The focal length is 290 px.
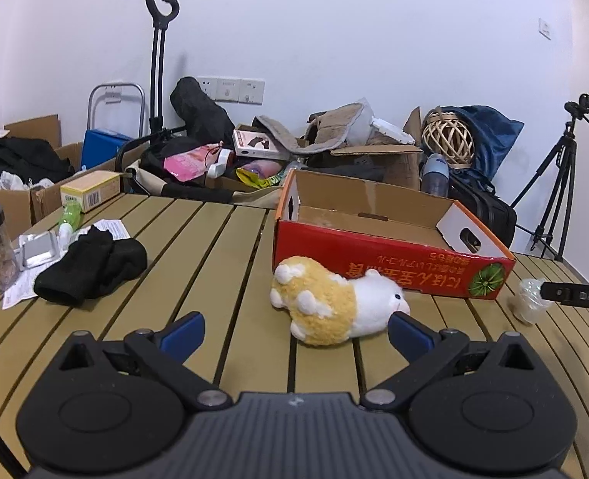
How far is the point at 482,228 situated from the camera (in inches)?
15.78

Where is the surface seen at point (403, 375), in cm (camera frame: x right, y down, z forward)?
(2.9, 3.6, 6.7)

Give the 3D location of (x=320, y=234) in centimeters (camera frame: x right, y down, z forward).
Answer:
(2.8, -0.6, 30.9)

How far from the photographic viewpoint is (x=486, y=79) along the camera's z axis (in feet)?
2.70

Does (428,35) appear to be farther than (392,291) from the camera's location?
Yes

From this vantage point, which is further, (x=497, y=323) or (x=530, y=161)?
(x=530, y=161)

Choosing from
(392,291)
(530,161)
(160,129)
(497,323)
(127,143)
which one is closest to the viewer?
(392,291)

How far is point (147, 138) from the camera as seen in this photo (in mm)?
666

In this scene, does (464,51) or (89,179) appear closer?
(89,179)

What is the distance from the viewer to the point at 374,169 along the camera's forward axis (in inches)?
21.41

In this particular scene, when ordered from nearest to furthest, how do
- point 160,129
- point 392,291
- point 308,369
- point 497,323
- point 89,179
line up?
point 308,369 < point 392,291 < point 497,323 < point 89,179 < point 160,129

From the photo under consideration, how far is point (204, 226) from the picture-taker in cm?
43.0

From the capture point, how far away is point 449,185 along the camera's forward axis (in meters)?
0.64

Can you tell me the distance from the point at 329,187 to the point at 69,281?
17.18 inches

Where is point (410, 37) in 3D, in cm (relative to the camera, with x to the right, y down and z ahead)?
(41.9, -73.7, 79.0)

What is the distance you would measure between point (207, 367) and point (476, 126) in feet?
3.25

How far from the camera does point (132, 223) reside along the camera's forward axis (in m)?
0.41

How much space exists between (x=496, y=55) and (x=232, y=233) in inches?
48.17

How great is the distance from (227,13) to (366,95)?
1.961ft

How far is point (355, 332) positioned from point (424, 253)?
13.5 centimetres

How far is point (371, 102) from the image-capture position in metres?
0.93

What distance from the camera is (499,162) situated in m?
0.79

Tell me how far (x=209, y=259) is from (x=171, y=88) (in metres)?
0.90
